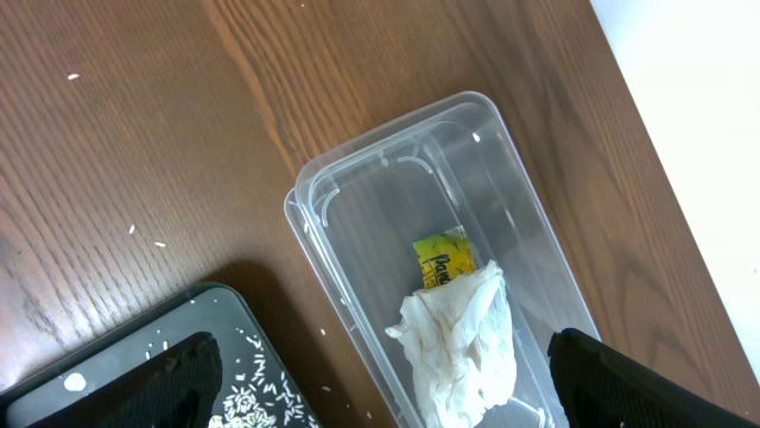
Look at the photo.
The tissue near <453, 332> sideways from the fingers: how far?
Answer:
5.6 cm right
please estimate depth for the tissue near <453, 332>
Answer:
29.7 cm
